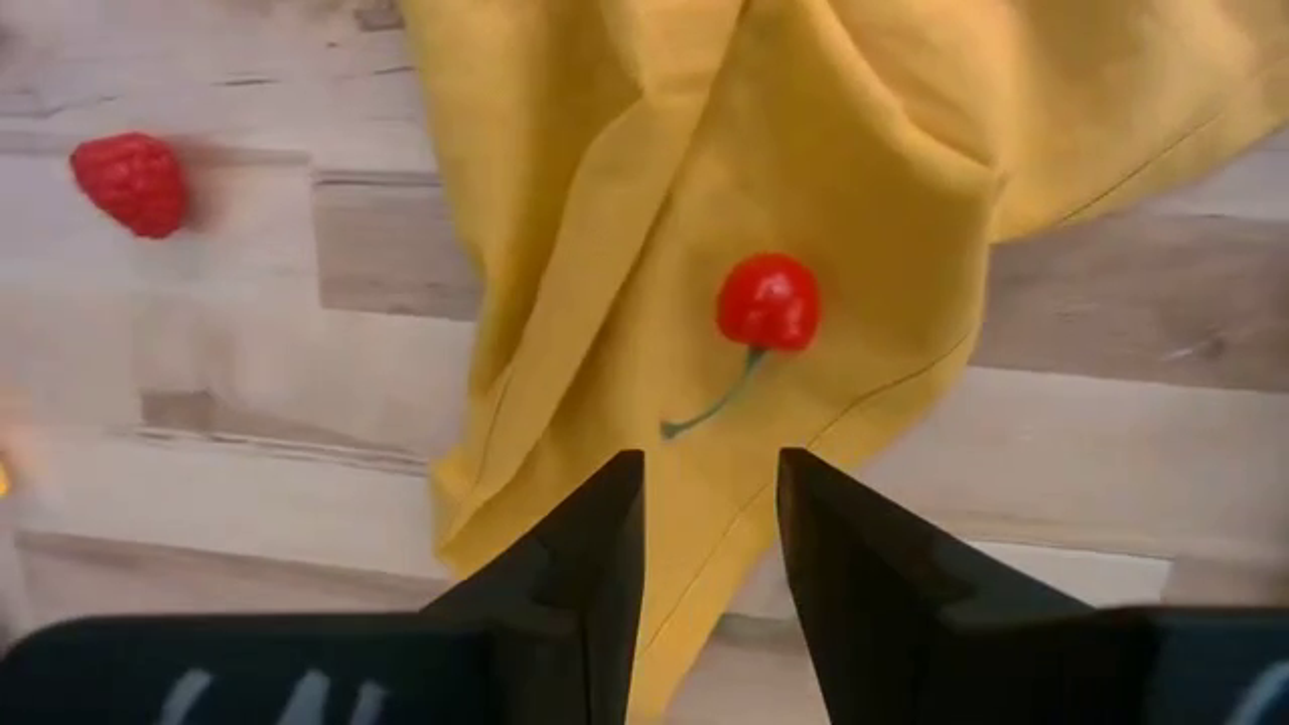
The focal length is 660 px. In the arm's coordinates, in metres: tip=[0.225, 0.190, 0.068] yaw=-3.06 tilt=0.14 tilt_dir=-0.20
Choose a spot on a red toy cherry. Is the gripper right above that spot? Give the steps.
Red toy cherry: at (768, 303)
Spot straight below the gripper: (732, 357)
Offset right in the picture ≈ 0.008 m
Offset up in the picture ≈ 0.016 m
Picture right, in the arm's axes = (cos(yaw), sin(yaw)) = (cos(-3.06), sin(-3.06)) = (-0.997, -0.082)
Picture up, in the arm's axes = (-sin(yaw), cos(yaw)) = (0.082, -0.997)
Move = offset right × picture right + offset up × picture up = 0.008 × (-0.997, -0.082) + 0.016 × (0.082, -0.997) = (-0.007, -0.017) m
Target = tip + move = (0.225, 0.190) + (-0.007, -0.017) = (0.218, 0.173) m
Length of the move = √((-0.007)² + (-0.017)²) = 0.018 m
Lined up (within 0.02 m)? 0.018 < 0.02, so yes
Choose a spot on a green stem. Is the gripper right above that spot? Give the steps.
Green stem: at (673, 429)
Spot straight below the gripper: (732, 357)
Offset right in the picture ≈ -0.015 m
Offset up in the picture ≈ -0.019 m
Picture right, in the arm's axes = (cos(yaw), sin(yaw)) = (cos(-3.06), sin(-3.06)) = (-0.997, -0.082)
Picture up, in the arm's axes = (-sin(yaw), cos(yaw)) = (0.082, -0.997)
Move = offset right × picture right + offset up × picture up = -0.015 × (-0.997, -0.082) + (-0.019) × (0.082, -0.997) = (0.013, 0.020) m
Target = tip + move = (0.225, 0.190) + (0.013, 0.020) = (0.238, 0.210) m
Length of the move = √(0.013² + 0.020²) = 0.024 m
Lined up (within 0.02 m)? 0.024 ≥ 0.02, so no
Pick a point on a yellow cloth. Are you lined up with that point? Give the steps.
Yellow cloth: at (677, 133)
Spot straight below the gripper: (732, 357)
Offset right in the picture ≈ -0.014 m
Offset up in the picture ≈ 0.055 m
Picture right, in the arm's axes = (cos(yaw), sin(yaw)) = (cos(-3.06), sin(-3.06)) = (-0.997, -0.082)
Picture up, in the arm's axes = (-sin(yaw), cos(yaw)) = (0.082, -0.997)
Move = offset right × picture right + offset up × picture up = -0.014 × (-0.997, -0.082) + 0.055 × (0.082, -0.997) = (0.018, -0.054) m
Target = tip + move = (0.225, 0.190) + (0.018, -0.054) = (0.243, 0.136) m
Length of the move = √(0.018² + (-0.054)²) = 0.057 m
Lined up (within 0.02 m)? 0.057 ≥ 0.02, so no
